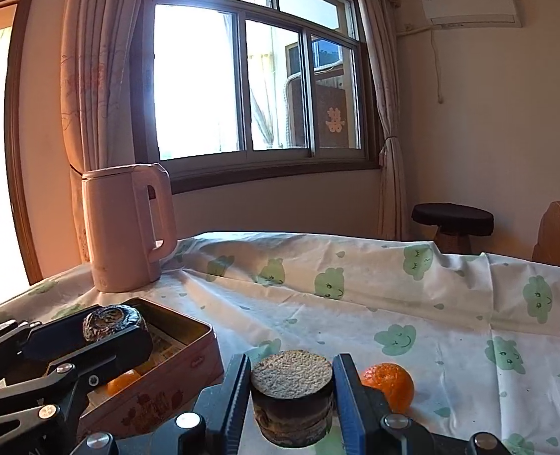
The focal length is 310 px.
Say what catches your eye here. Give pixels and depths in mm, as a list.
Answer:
- round sesame-topped cake (291,398): 93 mm
- box (166,378): 208 mm
- loose orange (390,384): 187 mm

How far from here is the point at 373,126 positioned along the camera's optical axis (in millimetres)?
2247

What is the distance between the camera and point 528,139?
5.337 feet

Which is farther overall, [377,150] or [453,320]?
[377,150]

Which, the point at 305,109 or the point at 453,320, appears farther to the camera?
the point at 305,109

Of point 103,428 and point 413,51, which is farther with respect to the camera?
point 413,51

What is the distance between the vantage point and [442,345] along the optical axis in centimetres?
27.0

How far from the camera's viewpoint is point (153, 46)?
3.736 feet

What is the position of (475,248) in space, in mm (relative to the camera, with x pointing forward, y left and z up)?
(2084, -1557, -102)

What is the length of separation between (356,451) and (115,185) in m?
0.503

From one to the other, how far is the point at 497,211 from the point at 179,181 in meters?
2.179

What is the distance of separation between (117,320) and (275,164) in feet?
5.245

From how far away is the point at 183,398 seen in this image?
22.1 cm

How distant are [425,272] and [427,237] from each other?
2113 millimetres

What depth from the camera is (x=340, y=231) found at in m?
2.079

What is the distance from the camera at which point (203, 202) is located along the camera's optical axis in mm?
1388

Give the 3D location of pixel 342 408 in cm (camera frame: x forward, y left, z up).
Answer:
(8.5, -2.0, -5.8)

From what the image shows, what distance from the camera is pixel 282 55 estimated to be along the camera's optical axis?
1741 mm
